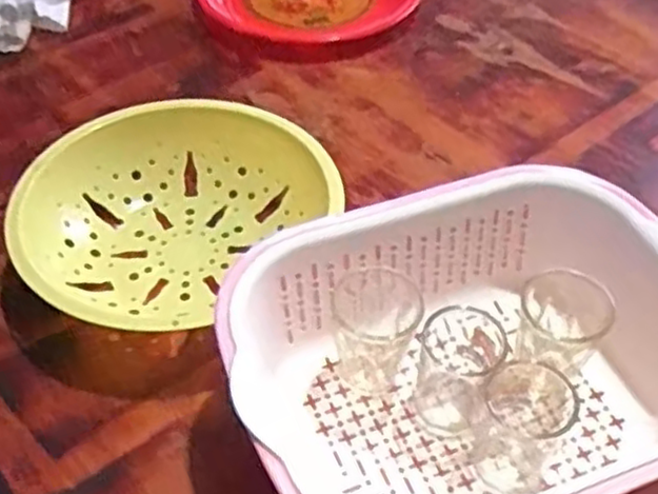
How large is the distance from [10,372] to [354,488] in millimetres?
272

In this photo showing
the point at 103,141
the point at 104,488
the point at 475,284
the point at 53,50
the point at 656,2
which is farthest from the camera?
the point at 656,2

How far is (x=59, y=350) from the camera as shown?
0.574m

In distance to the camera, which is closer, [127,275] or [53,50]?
[127,275]

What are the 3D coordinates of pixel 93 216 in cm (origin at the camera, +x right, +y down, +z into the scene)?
(-20.3, -2.6, 65.2)

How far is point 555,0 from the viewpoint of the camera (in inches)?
36.52

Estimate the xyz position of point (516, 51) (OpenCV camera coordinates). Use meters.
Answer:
(0.211, -0.220, 0.866)

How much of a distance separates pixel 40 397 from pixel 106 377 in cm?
4.8

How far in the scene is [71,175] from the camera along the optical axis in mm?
645

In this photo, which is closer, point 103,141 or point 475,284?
point 475,284

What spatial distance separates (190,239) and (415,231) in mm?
218

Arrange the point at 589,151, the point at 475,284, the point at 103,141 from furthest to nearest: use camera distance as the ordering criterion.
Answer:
1. the point at 589,151
2. the point at 103,141
3. the point at 475,284

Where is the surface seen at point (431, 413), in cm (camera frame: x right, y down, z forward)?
(7.1, 11.6, 52.0)

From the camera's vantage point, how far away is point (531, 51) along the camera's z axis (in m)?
0.866

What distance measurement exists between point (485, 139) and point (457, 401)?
318 millimetres

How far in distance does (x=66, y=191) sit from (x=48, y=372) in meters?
0.160

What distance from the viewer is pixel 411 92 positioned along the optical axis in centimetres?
79.3

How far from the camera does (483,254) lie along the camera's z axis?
0.572m

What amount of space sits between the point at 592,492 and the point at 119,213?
0.459 m

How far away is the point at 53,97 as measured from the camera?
2.593 feet

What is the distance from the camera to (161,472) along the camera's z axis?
19.73 inches

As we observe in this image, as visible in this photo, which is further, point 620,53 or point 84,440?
point 620,53

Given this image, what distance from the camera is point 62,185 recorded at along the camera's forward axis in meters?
0.640
